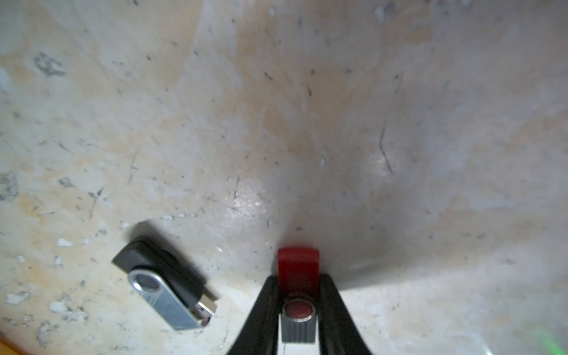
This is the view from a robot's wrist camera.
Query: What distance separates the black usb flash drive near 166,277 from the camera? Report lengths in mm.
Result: 85 millimetres.
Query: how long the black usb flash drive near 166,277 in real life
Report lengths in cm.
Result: 5.2 centimetres.
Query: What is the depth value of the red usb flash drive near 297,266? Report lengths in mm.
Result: 82 millimetres.
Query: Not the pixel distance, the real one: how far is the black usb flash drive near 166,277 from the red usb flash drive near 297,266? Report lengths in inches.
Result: 2.2 inches.
